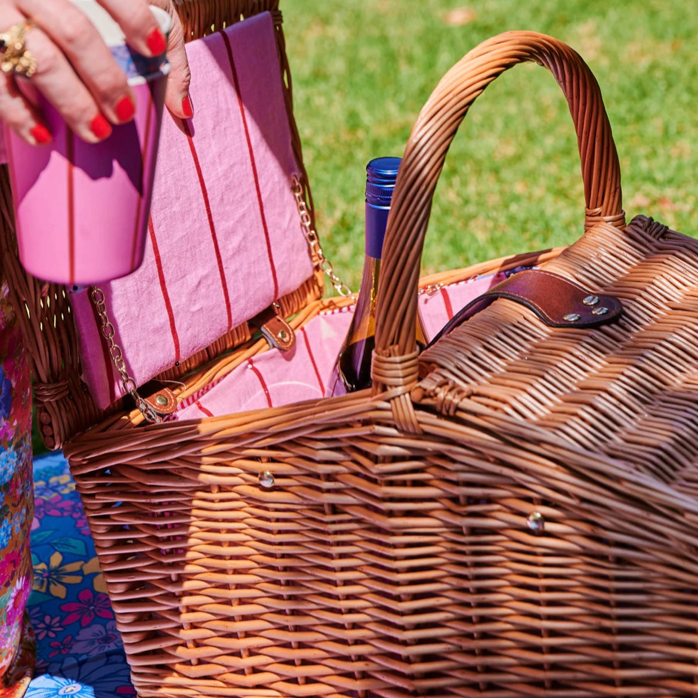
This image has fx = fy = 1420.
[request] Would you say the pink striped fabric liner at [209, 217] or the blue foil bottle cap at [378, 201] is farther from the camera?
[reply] The pink striped fabric liner
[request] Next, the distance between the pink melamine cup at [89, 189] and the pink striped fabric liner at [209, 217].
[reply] Around 28.6 cm
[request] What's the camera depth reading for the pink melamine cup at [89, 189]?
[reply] Around 72.7 cm
